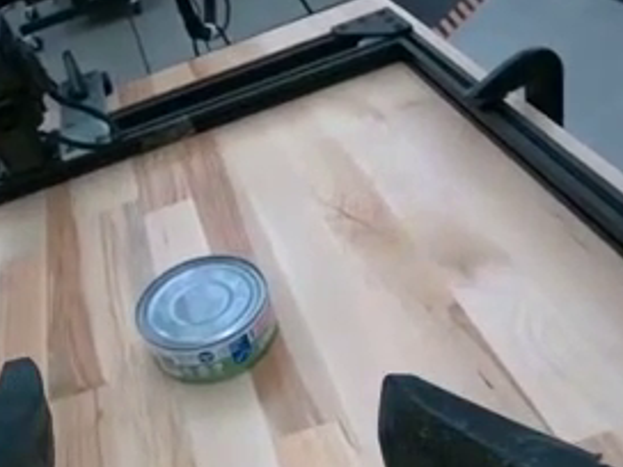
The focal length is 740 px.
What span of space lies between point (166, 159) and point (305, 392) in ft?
1.07

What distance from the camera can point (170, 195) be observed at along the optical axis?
24.83 inches

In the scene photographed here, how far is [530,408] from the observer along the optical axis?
0.40 m

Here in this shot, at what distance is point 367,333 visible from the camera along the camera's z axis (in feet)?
1.51

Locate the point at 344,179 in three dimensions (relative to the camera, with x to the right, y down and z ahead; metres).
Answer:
(0.023, -0.041, 0.598)

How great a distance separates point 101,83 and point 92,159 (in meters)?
0.15

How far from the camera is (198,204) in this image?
613 millimetres

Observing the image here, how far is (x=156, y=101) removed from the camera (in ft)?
2.41

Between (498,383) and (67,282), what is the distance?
0.32 metres

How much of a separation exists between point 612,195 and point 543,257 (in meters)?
0.06

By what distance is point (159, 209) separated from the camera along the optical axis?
61.9cm

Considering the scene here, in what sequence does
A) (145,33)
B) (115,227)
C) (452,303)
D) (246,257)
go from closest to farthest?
(452,303)
(246,257)
(115,227)
(145,33)

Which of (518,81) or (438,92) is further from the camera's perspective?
(438,92)

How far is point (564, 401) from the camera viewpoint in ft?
1.32

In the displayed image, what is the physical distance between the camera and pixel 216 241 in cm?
56.6

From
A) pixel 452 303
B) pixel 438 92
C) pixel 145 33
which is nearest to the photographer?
pixel 452 303

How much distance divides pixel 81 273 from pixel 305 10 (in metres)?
2.75

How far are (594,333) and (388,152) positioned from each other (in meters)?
0.24

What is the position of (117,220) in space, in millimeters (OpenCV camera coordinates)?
(-163, -11, 615)

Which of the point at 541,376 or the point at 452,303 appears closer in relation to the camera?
the point at 541,376

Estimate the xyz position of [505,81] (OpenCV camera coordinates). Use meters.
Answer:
(0.140, -0.113, 0.605)

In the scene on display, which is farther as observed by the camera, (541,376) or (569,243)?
(569,243)

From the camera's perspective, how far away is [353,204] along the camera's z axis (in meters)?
0.57
